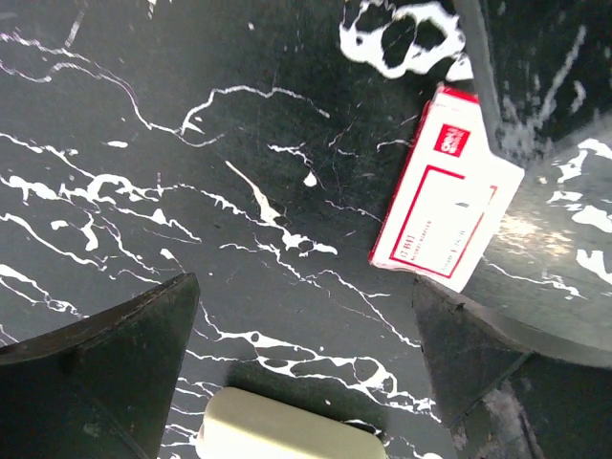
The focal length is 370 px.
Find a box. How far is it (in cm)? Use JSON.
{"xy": [455, 190], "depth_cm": 13.7}
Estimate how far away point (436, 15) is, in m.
0.126
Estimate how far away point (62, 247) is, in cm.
21.4
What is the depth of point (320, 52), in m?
0.140
